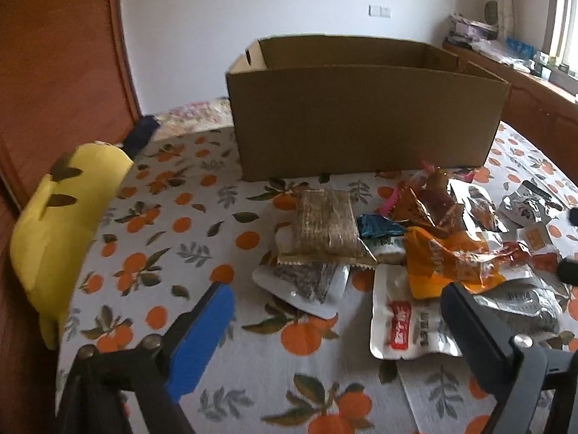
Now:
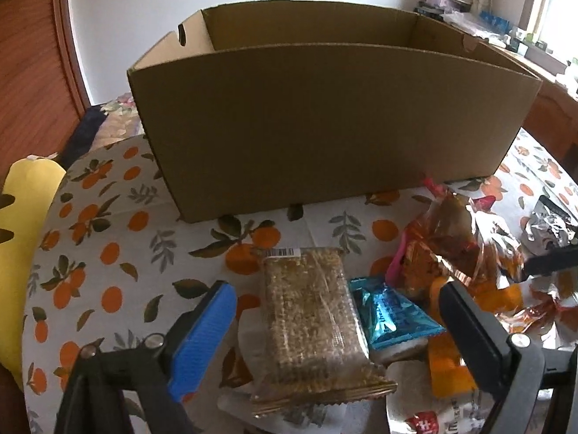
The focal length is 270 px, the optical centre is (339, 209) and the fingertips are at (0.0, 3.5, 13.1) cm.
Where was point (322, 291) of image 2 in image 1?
[335, 206]
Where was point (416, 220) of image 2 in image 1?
[407, 180]
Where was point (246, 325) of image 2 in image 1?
[280, 235]
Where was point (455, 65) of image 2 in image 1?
[444, 78]
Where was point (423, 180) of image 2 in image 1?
[420, 163]
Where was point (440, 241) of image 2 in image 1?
[423, 193]
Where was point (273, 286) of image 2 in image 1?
[304, 201]
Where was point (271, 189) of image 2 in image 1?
[308, 163]
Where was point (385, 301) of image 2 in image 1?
[377, 220]
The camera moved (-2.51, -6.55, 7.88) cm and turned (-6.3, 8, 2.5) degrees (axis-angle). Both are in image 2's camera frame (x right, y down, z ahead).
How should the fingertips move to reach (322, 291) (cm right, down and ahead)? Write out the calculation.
Same point in image 1: (335, 206)
Lens distortion: small
Without the rotation = (335, 206) rotated by (6.3, -8, -2.5) degrees = (296, 177)
Shift in y = 177 − 291 = -114 px
Pixels from centre = 177 − 209 = -32 px
Depth = (focal length × move down − pixels from centre × move ahead) / shift = (270 × (-6.55) − (-32) × 7.88) / (-114) = (-1768.5 − (-252.16)) / (-114) = -1516.34 / (-114) = 13.3 cm
Right of the camera = (x − centre x) × depth / focal length = (322 − 339) × 13.3 / 270 = -0.8 cm
Down from the camera = (y − centre y) × depth / focal length = (291 − 209) × 13.3 / 270 = 4.0 cm
Offset = (right, down, depth) − fingertips = (-0.8, 4.0, 13.3) − (0.0, 3.5, 13.1) = (-0.8, 0.5, 0.2) cm
Would the fingertips close on that exact spot? yes
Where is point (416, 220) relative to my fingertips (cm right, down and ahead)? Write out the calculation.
Same point in image 1: (407, 180)
Lens distortion: small
Without the rotation = (407, 180) rotated by (6.3, -8, -2.5) degrees = (367, 148)
Shift in y = 148 − 220 = -72 px
Pixels from centre = 148 − 209 = -61 px
Depth = (focal length × move down − pixels from centre × move ahead) / shift = (270 × (-6.55) − (-61) × 7.88) / (-72) = (-1768.5 − (-480.68)) / (-72) = -1287.82 / (-72) = 17.9 cm
Right of the camera ≈ 5.3 cm
Down from the camera ≈ 0.7 cm
Offset = (right, down, depth) − fingertips = (5.3, 0.7, 17.9) − (0.0, 3.5, 13.1) = (5.3, -2.8, 4.8) cm
Would the fingertips close on that exact spot? no
